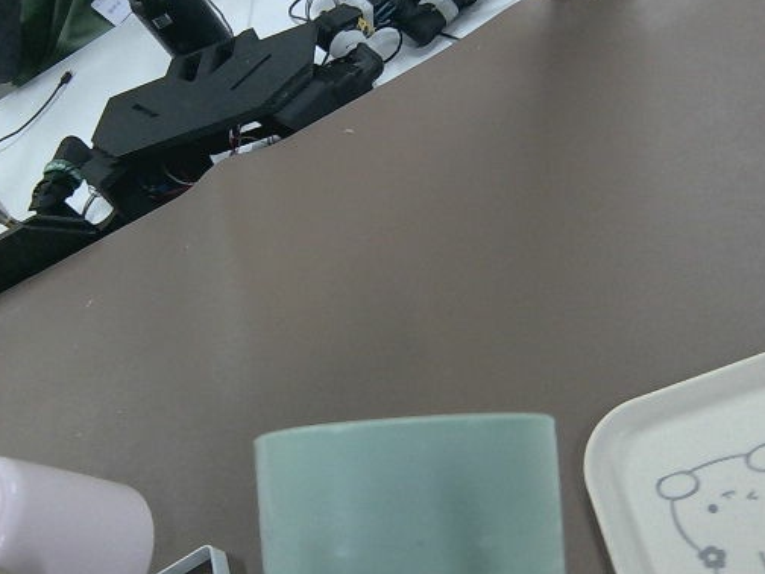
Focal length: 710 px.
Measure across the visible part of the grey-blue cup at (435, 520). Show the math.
Real span ≈ 5.8 cm
Edge pixels: (260, 525), (560, 517)
Span in the image = √((560 - 260)² + (525 - 517)²) = 300 px
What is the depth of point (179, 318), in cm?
55.4
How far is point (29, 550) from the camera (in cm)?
29.1
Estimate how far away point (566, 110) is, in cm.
49.0
